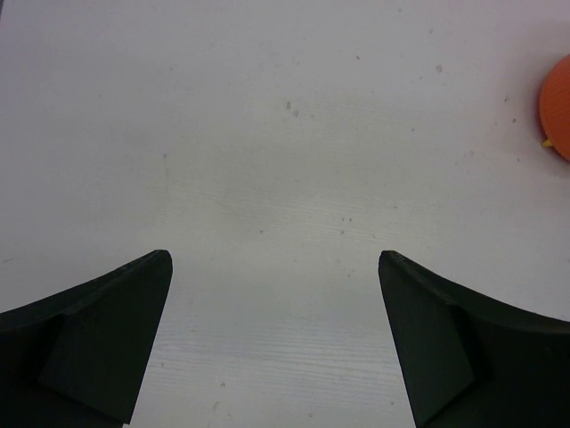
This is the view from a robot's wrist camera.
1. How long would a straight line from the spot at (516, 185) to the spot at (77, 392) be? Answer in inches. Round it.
18
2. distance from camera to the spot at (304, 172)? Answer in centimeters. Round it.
37
